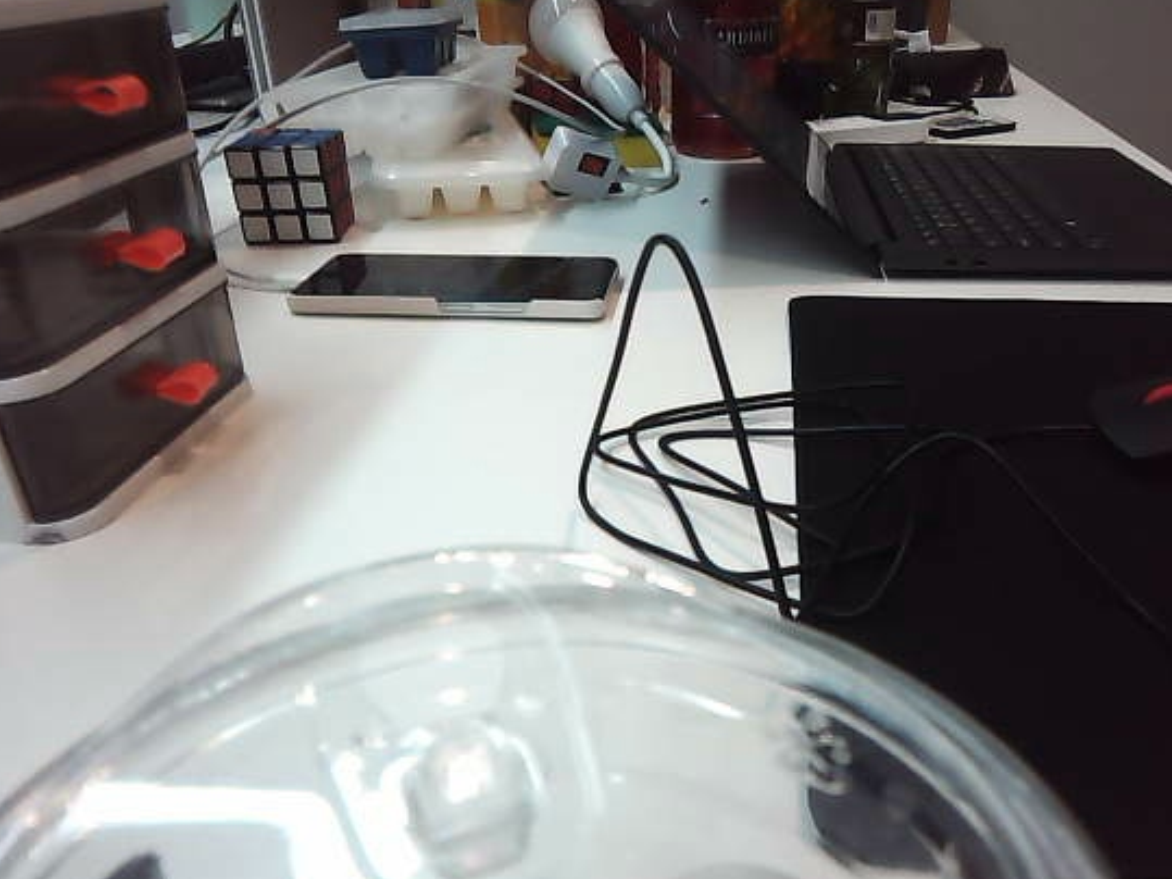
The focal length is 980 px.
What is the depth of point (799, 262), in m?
0.575
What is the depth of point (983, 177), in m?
0.696
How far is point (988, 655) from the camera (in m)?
0.259
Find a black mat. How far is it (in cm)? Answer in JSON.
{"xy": [1016, 538], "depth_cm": 30.8}
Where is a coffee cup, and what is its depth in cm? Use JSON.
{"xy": [542, 823], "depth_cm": 21.1}
